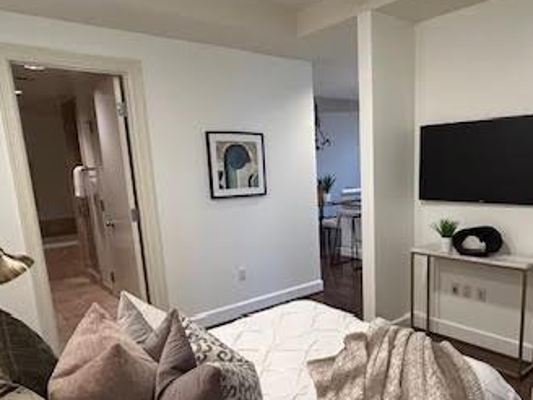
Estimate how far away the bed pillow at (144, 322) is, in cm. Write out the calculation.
Edges: (117, 304), (161, 327)
Actual span ≈ 19.5 cm
Span in pixels = √((161 - 117)² + (327 - 304)²) = 50 px
Focal length ≈ 420 px
Depth = focal length · actual span / span in pixels = 420 · 19.5 / 50 = 163.8 cm
